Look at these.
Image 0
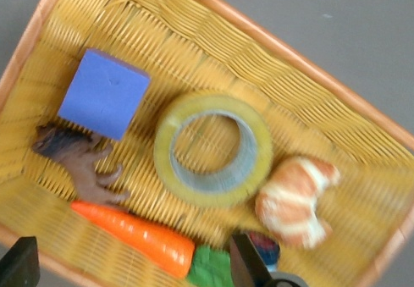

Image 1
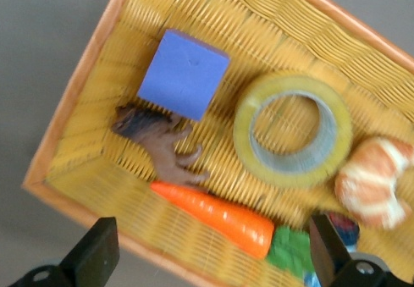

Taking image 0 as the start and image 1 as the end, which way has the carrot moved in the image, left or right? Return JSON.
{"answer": "right"}

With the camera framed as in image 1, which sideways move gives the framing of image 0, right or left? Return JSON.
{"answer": "right"}

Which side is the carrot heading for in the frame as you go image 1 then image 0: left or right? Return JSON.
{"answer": "left"}

